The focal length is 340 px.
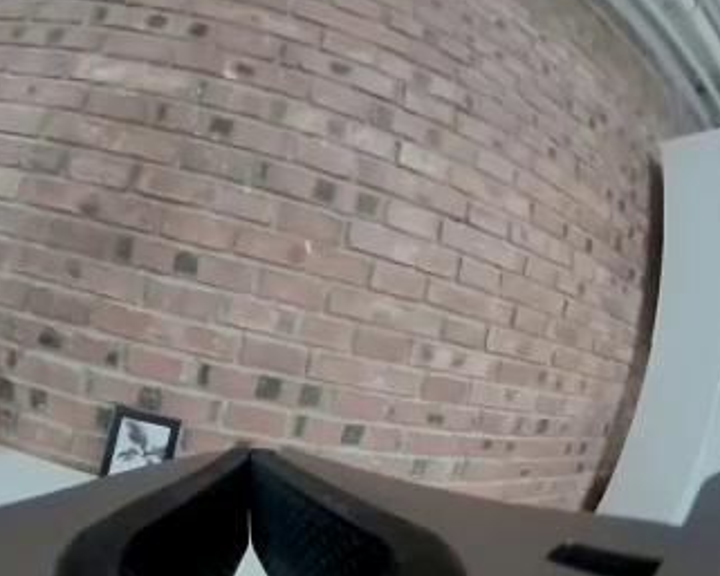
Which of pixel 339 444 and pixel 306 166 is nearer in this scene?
pixel 306 166

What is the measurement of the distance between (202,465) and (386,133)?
0.625 metres

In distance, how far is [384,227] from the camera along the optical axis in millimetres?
606

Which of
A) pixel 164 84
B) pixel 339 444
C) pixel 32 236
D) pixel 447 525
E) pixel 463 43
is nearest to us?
pixel 447 525

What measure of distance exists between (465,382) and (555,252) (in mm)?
376

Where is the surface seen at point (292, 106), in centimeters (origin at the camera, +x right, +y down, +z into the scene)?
(-9.8, -30.8, 52.8)

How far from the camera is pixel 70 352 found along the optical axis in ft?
1.274

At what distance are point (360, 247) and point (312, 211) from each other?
101 millimetres

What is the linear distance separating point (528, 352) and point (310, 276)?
53.9 centimetres

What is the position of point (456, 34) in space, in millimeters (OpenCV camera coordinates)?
(247, -548, 680)

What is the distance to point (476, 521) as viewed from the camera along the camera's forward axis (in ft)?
0.220

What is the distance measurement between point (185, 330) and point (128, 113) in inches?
14.49

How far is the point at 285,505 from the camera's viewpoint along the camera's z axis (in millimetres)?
78

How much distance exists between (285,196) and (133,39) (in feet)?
1.268

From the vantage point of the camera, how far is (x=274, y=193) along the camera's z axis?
1.708ft

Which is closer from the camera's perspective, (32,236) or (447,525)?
(447,525)

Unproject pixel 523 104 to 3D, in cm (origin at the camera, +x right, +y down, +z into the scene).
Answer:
(40.5, -41.8, 76.2)

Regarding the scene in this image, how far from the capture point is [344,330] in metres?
0.582

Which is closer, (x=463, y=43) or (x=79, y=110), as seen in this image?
(x=79, y=110)

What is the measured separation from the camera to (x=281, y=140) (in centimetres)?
52.2

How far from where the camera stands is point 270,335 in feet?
1.731

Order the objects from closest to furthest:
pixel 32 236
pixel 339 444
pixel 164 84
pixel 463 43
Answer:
pixel 32 236
pixel 164 84
pixel 339 444
pixel 463 43

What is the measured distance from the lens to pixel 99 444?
1.345 feet
